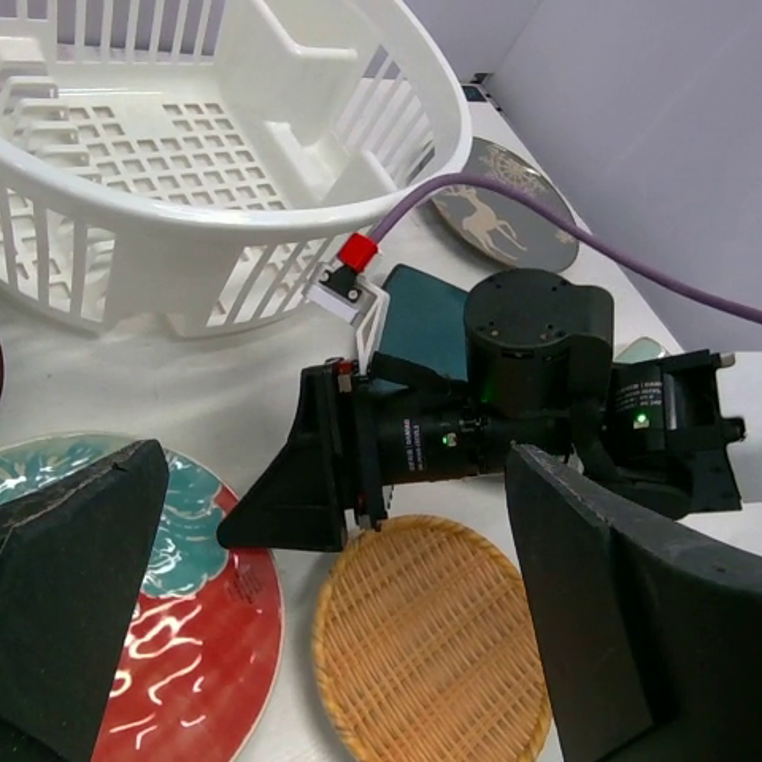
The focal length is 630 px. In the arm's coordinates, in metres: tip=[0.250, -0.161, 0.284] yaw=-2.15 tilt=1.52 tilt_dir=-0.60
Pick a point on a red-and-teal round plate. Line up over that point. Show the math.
Red-and-teal round plate: at (202, 650)
Spot straight below the gripper: (151, 670)
Error right in the image ≈ 0.026 m
Error up in the image ≈ 0.013 m
Image right, in the arm's axes = (cos(yaw), sin(yaw)) = (cos(-2.15), sin(-2.15)) = (-0.547, -0.837)
Image up, in the arm's axes = (-sin(yaw), cos(yaw)) = (0.837, -0.547)
Move = error right · image right + error up · image up = 0.026 · (-0.547, -0.837) + 0.013 · (0.837, -0.547) = (-0.003, -0.029) m
New position = tip + move = (0.250, -0.161) + (-0.003, -0.029) = (0.247, -0.190) m
Distance to move = √((-0.003)² + (-0.029)²) = 0.029 m
Already lined up (within 0.02 m)? 0.029 ≥ 0.02, so no
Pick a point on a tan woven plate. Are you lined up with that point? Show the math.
Tan woven plate: at (424, 642)
Spot straight below the gripper: (151, 670)
Error right in the image ≈ 0.174 m
Error up in the image ≈ 0.032 m
Image right, in the arm's axes = (cos(yaw), sin(yaw)) = (cos(-2.15), sin(-2.15)) = (-0.547, -0.837)
Image up, in the arm's axes = (-sin(yaw), cos(yaw)) = (0.837, -0.547)
Move = error right · image right + error up · image up = 0.174 · (-0.547, -0.837) + 0.032 · (0.837, -0.547) = (-0.068, -0.163) m
New position = tip + move = (0.250, -0.161) + (-0.068, -0.163) = (0.182, -0.324) m
Distance to move = √((-0.068)² + (-0.163)²) = 0.177 m
Lined up (within 0.02 m)? 0.177 ≥ 0.02, so no
